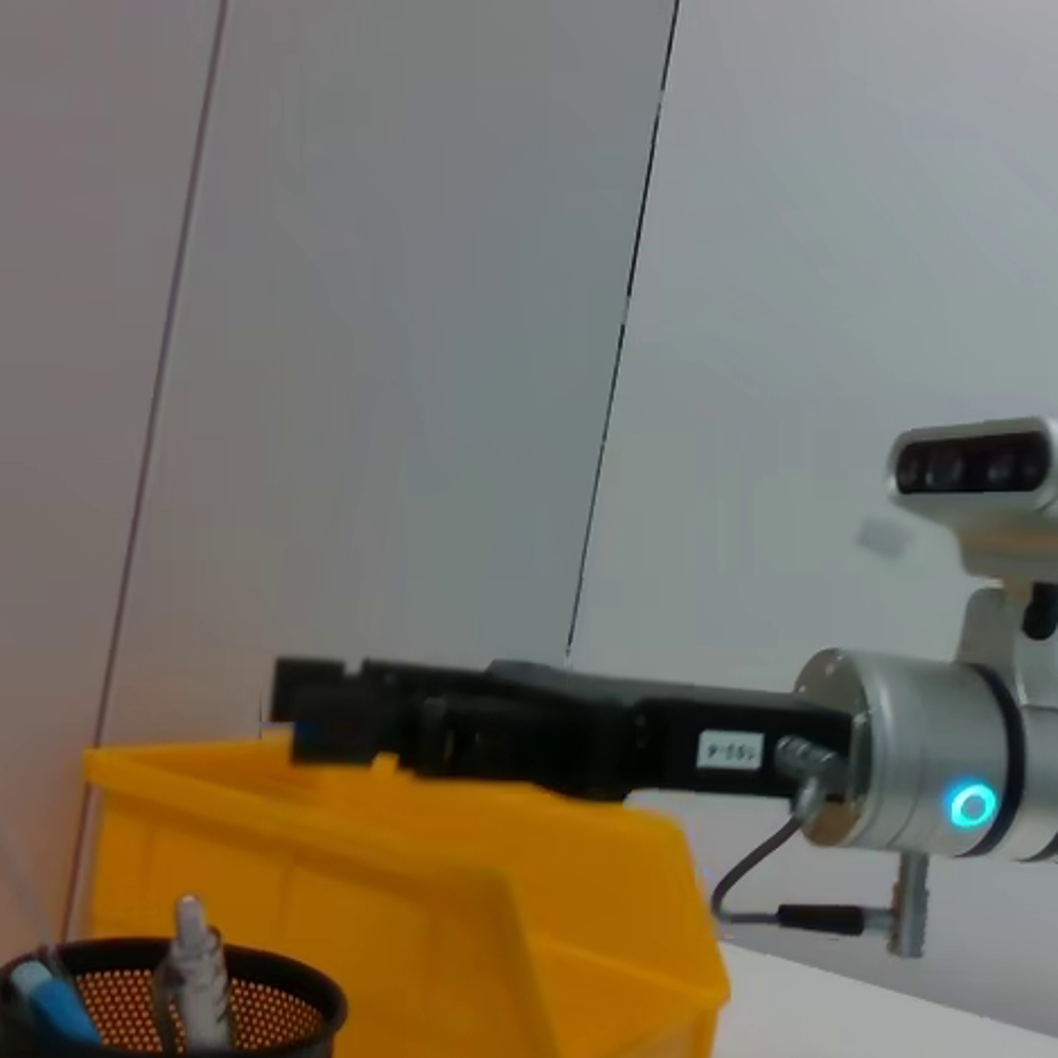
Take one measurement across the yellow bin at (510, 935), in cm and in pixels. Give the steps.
Actual size ≈ 24.2 cm
Opposite edges: (95, 872), (727, 989)
Size in the image = sqrt((727 - 95)^2 + (989 - 872)^2) = 643 px
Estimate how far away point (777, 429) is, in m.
0.863
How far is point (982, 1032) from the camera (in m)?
0.741
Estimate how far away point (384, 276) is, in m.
0.659
